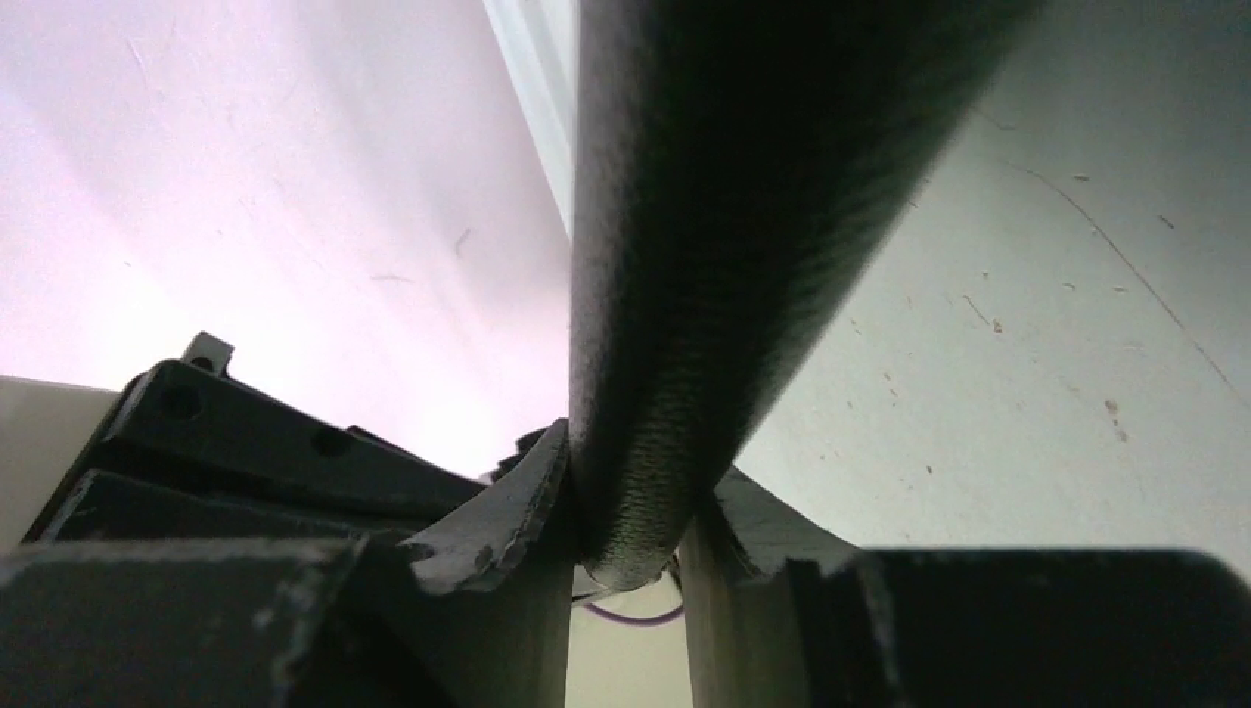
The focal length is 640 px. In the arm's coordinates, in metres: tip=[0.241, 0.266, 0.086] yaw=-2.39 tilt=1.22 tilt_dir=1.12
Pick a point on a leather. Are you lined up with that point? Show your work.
Leather: pixel (770, 111)
Where the gripper would land, going straight down: (898, 325)
Gap right in the picture ≈ 0.011 m, after correcting for the viewing angle (in raw pixels, the point is left of the landing spot)
Gap up in the picture ≈ 0.116 m
Picture right, in the arm's axes = (cos(yaw), sin(yaw)) = (cos(-2.39), sin(-2.39)) = (-0.731, -0.683)
Picture up, in the arm's axes = (-sin(yaw), cos(yaw)) = (0.683, -0.731)
Move = gap right × picture right + gap up × picture up = 0.011 × (-0.731, -0.683) + 0.116 × (0.683, -0.731) = (0.071, -0.092) m
New position = tip + move = (0.241, 0.266) + (0.071, -0.092) = (0.312, 0.174) m
Length of the move = √(0.071² + (-0.092)²) = 0.116 m
Lined up (within 0.02 m)? 0.116 ≥ 0.02, so no
